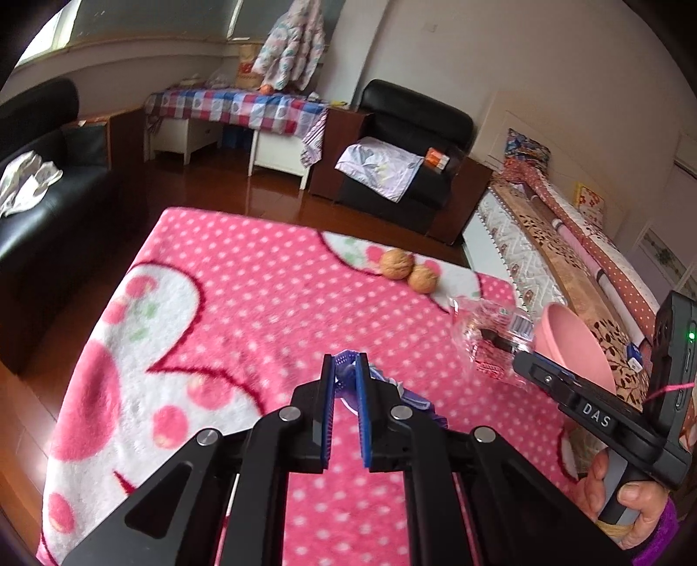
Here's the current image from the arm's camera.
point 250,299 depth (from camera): 243 mm
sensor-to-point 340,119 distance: 1159 mm
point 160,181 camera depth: 1269 mm
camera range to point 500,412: 232 mm
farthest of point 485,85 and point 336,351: point 485,85
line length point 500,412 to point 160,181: 1881 mm
